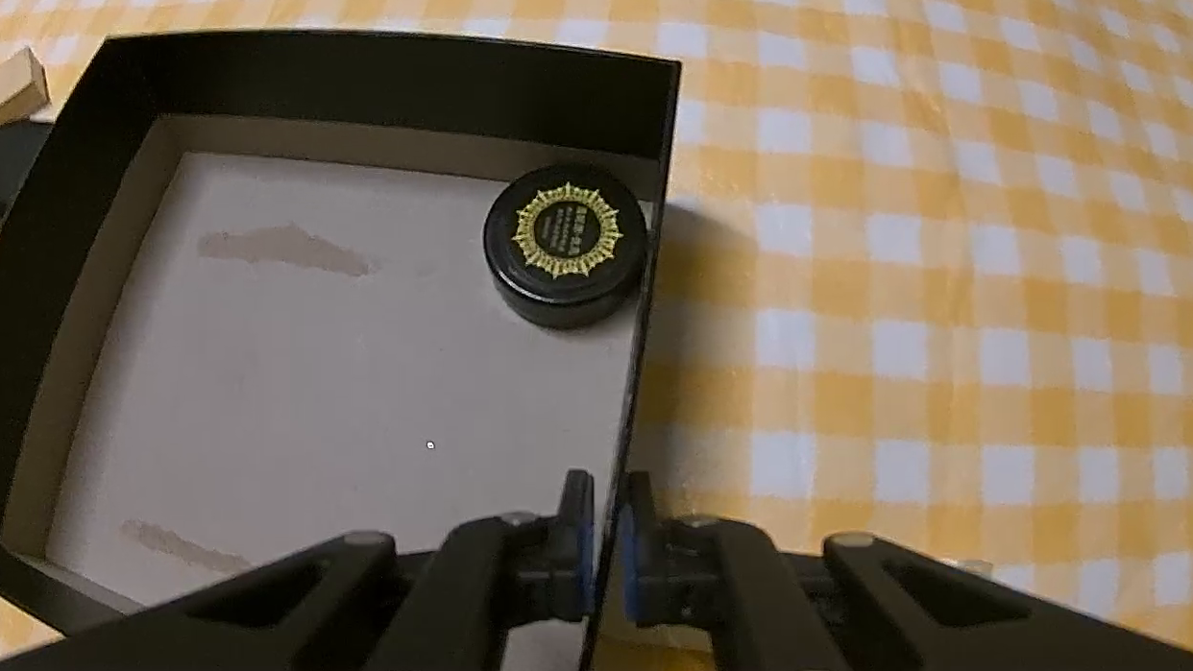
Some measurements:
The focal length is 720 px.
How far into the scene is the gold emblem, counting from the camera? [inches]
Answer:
~8.6 inches.
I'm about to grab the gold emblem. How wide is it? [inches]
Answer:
~1.2 inches.
